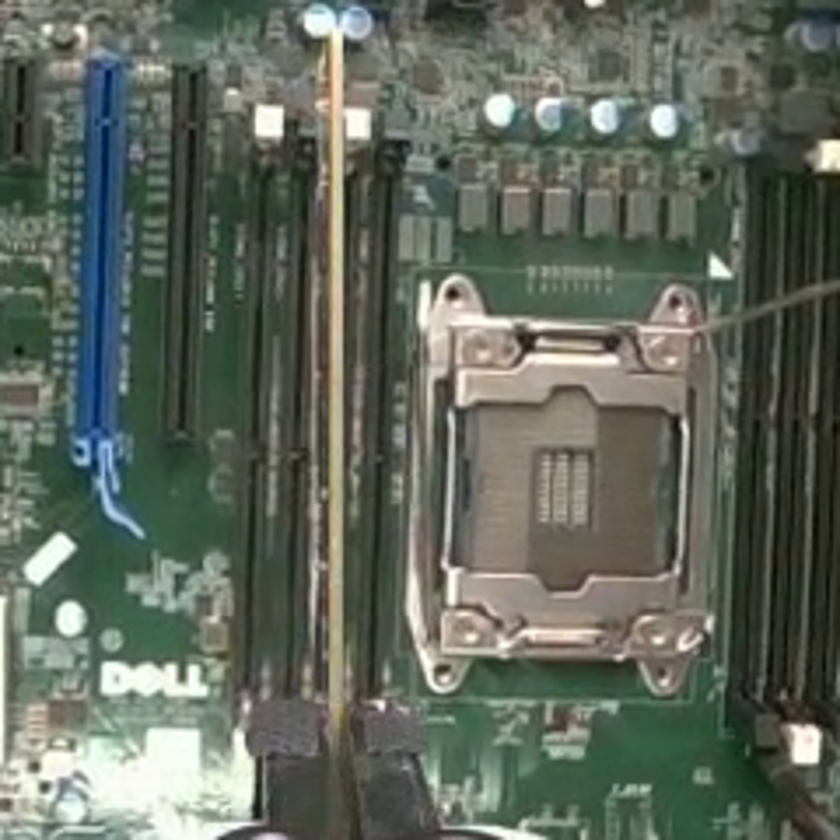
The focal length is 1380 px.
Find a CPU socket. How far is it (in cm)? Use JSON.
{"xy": [565, 435], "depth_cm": 34.1}
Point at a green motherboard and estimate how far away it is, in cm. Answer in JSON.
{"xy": [36, 138], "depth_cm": 32.8}
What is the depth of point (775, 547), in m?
0.345
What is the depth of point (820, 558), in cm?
34.4
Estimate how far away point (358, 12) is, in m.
0.332
